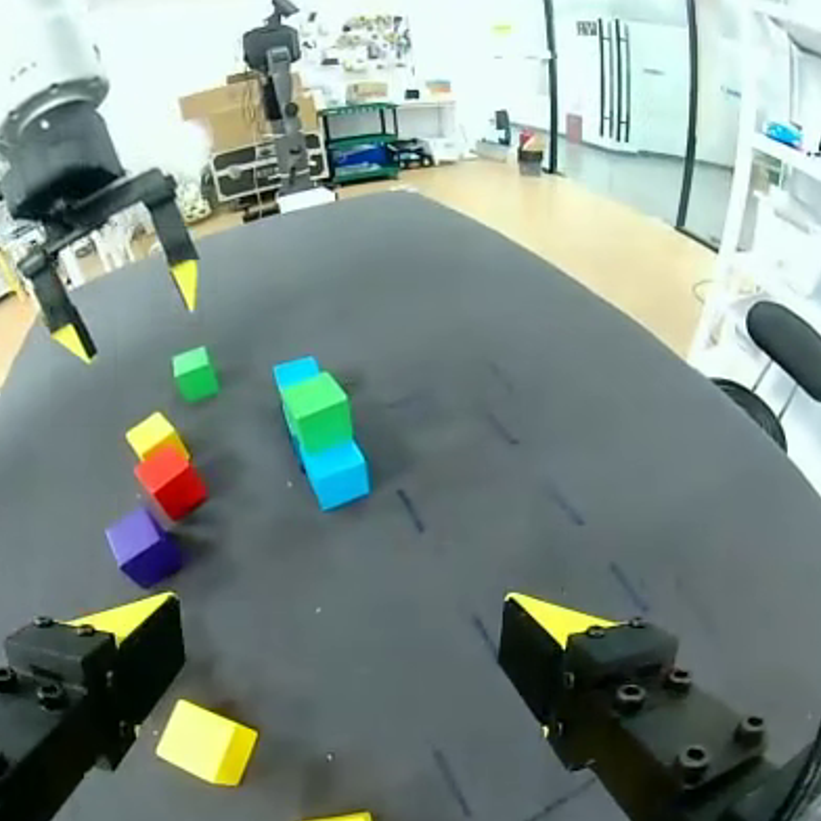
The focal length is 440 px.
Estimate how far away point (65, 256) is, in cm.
204.0
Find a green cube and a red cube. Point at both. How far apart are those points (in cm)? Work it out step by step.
Green cube: pixel (317, 409), depth ≈ 23.1 cm
Red cube: pixel (164, 472), depth ≈ 25.3 cm
Offset across the image ≈ 10.3 cm
Depth offset = 25.3 − 23.1 = 2.2 cm
Total distance = √(offset across the image² + depth offset²) = √(10.3² + 2.2²) = 10.5 cm
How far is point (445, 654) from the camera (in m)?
0.19
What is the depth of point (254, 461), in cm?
29.2
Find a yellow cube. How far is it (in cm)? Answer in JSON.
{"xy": [206, 744], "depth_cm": 14.4}
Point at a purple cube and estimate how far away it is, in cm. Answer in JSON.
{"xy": [145, 553], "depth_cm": 21.7}
